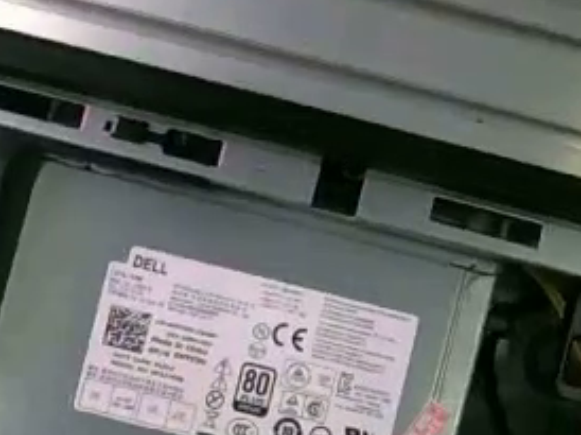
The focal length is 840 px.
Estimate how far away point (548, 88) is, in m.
0.375
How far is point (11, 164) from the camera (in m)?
0.215
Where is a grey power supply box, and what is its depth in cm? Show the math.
Location: (244, 363)
Opposite edges: (2, 299), (458, 416)
Size in pixels = sqrt((458 - 2)^2 + (416 - 299)^2) = 471 px
Physical size: about 11.9 cm
Distance from the camera = focal length * physical size / size in pixels = 840 * 11.9 / 471 = 21.2 cm
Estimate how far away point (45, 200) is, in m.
0.214
